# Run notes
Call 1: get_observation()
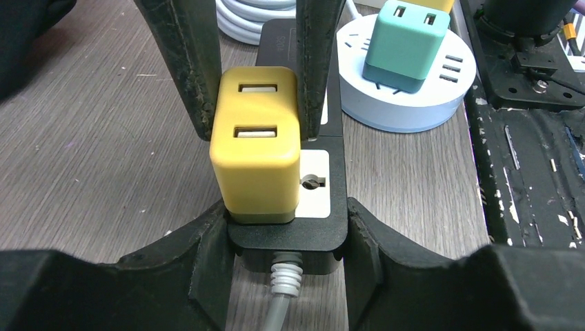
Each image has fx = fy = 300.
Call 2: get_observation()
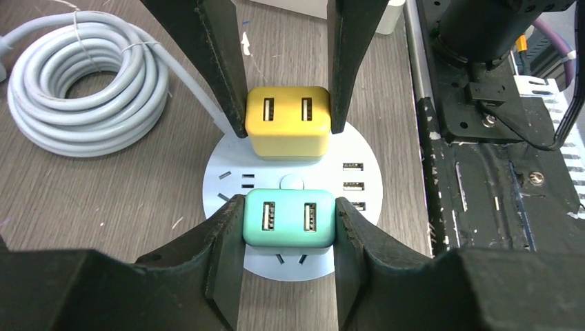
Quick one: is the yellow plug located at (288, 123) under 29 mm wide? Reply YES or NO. NO
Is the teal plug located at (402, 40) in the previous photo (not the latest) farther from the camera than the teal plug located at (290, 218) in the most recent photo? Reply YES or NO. YES
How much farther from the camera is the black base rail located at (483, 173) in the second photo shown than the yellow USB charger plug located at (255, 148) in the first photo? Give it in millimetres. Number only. 146
